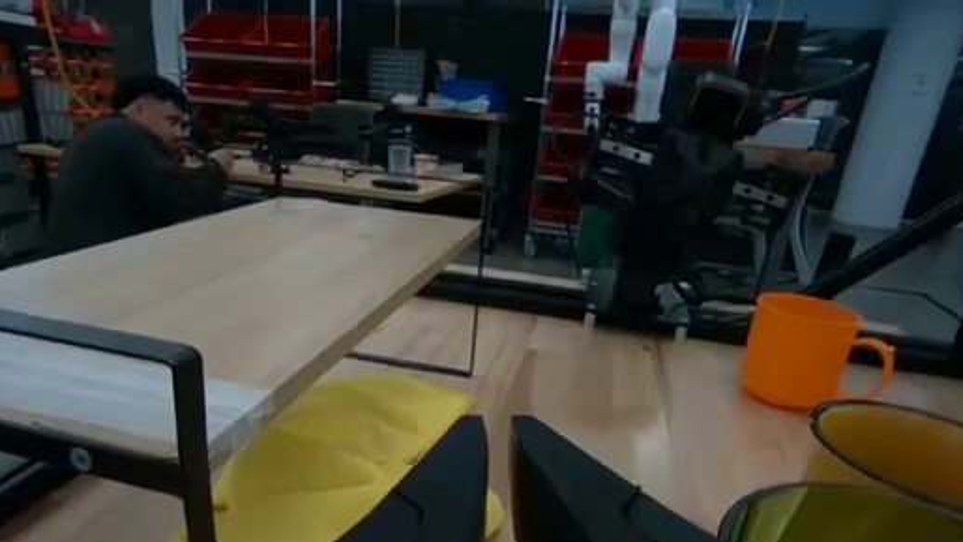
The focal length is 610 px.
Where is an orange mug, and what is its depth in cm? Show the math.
Location: (800, 351)
Edge pixels: (809, 412), (829, 301)
Size in the image = √((829 - 809)² + (412 - 301)²) = 113 px
Physical size ≈ 11.0 cm
Depth = focal length × physical size / size in the image = 610 × 11.0 / 113 = 59.4 cm
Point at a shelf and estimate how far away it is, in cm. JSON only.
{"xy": [205, 299], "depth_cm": 29.5}
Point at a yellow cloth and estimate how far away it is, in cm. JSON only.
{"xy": [325, 467], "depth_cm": 34.0}
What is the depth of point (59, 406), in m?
0.193
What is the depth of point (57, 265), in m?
0.323
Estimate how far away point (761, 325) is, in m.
0.572
